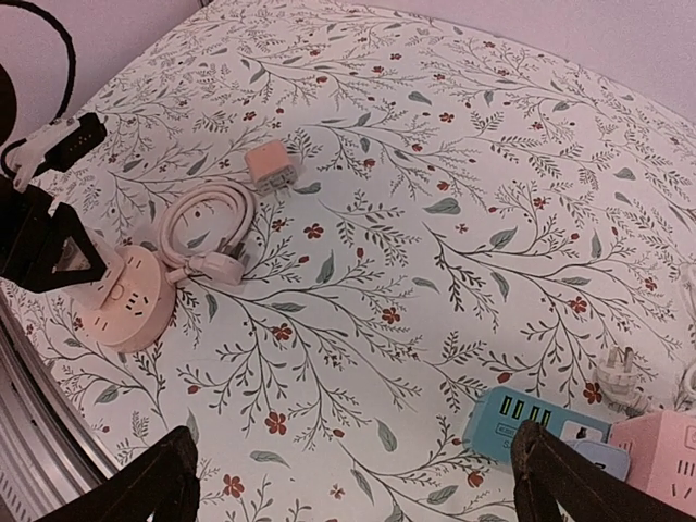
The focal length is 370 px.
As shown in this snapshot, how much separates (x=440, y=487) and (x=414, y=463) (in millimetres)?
27

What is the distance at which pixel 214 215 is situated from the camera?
357 millimetres

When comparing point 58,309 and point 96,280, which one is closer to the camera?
point 96,280

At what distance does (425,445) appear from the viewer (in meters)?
0.24

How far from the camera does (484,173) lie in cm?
34.5

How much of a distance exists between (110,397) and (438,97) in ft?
1.56

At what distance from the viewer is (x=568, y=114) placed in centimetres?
37.5

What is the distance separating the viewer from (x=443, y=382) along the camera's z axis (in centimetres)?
26.1

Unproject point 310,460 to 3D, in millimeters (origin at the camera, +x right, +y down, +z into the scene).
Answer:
(-29, 148, 244)

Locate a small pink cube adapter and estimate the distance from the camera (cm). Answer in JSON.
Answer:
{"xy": [270, 165], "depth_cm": 34.2}

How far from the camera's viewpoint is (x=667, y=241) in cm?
28.6

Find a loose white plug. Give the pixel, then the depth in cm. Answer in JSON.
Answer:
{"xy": [614, 380], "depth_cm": 21.5}

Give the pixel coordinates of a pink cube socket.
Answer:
[659,463]

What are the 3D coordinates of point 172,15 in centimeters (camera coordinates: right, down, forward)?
(-39.3, -53.8, 63.6)

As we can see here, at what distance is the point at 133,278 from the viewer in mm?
298

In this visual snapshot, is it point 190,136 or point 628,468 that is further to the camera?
point 190,136

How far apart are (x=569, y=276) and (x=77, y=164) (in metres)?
0.64

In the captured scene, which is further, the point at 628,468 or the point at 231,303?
the point at 231,303

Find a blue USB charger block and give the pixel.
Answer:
(521,415)

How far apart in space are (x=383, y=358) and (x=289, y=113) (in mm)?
302

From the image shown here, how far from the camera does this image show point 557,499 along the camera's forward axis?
6.7cm
